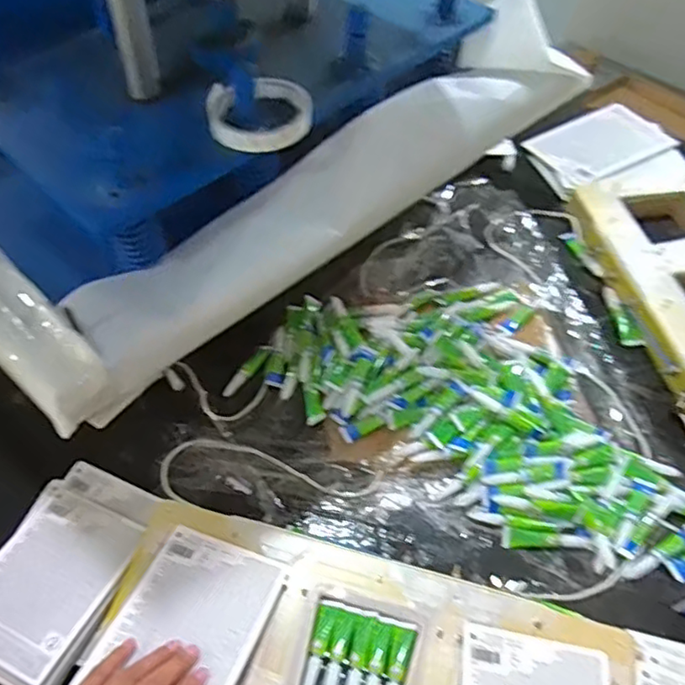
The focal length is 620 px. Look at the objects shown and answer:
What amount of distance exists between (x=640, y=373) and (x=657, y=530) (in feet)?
0.637

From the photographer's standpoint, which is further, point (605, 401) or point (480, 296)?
point (480, 296)

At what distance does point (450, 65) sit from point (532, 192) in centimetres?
25.7

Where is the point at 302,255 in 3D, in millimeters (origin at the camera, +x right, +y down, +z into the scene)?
(-42, -79, 610)

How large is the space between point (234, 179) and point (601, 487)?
17.91 inches

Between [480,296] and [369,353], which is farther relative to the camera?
[480,296]

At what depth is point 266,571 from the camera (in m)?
0.512

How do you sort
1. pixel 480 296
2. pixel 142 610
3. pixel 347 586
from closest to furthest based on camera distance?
pixel 142 610 → pixel 347 586 → pixel 480 296

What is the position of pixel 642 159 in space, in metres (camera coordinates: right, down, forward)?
(0.391, -0.232, 0.940)

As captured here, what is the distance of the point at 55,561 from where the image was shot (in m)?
0.523

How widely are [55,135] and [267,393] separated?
0.327 m

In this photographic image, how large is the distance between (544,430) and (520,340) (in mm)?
121

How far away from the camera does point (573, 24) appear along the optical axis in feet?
8.263

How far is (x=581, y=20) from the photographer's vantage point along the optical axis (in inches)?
99.23

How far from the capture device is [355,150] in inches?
25.14

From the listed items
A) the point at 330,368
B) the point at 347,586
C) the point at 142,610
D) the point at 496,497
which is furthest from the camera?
the point at 330,368

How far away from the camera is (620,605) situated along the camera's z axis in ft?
1.826

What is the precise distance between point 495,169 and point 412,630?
0.671m

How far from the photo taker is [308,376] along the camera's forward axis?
687 mm

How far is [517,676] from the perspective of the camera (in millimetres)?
475

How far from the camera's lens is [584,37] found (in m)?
2.549

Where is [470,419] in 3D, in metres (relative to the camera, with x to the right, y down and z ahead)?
(0.127, 0.084, 0.650)

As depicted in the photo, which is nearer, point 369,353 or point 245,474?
point 245,474
